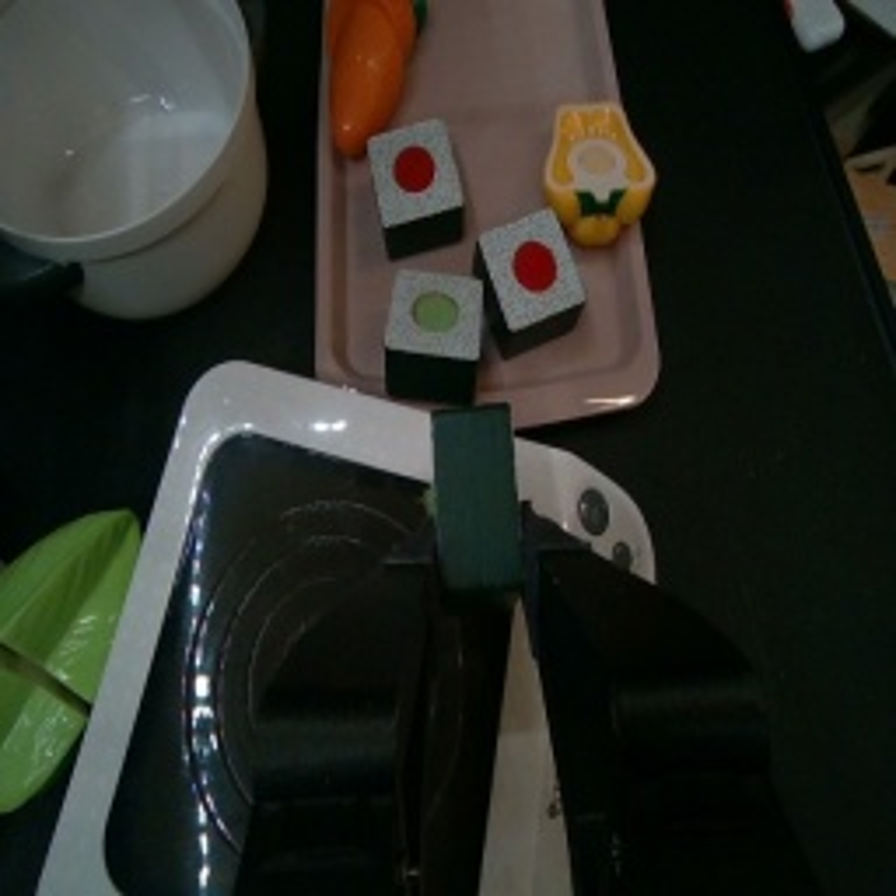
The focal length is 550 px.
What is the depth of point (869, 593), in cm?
23.1
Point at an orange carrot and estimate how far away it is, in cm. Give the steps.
Position in the image: (369, 54)
Edges: (330, 78), (404, 78)
Size in the image = 404 − 330 = 74 px
Physical size ≈ 3.7 cm
Depth = focal length × physical size / size in the image = 550 × 3.7 / 74 = 27.5 cm
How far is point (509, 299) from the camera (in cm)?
23.8
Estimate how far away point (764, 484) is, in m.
0.242
